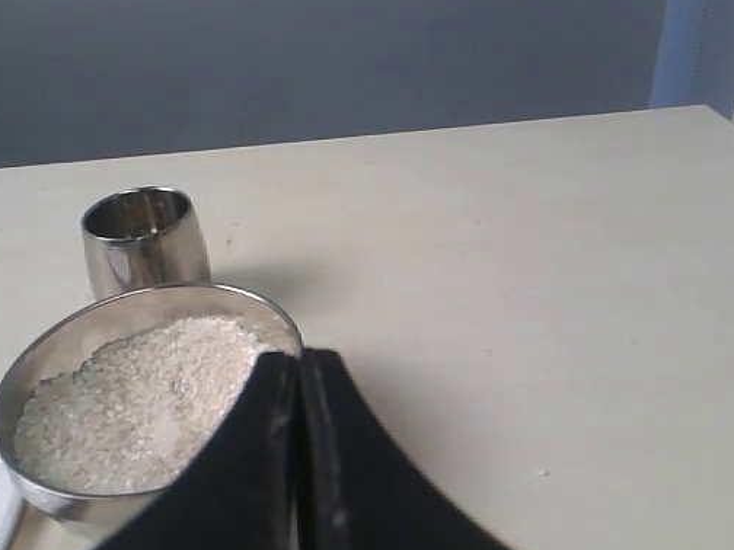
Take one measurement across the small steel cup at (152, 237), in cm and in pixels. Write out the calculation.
Actual size ≈ 6.8 cm
Edges: (85, 249), (200, 229)
Apparent size = √((200 − 85)² + (249 − 229)²) = 117 px
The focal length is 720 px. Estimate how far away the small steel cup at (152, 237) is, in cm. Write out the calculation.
Depth = focal length × actual size ÷ apparent size = 720 × 6.8 ÷ 117 = 41.8 cm
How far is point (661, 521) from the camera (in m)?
0.311
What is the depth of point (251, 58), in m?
0.896
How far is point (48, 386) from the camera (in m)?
0.347
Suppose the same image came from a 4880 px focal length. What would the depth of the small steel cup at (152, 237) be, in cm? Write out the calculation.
Depth = focal length × actual size ÷ apparent size = 4880 × 6.8 ÷ 117 = 283.6 cm
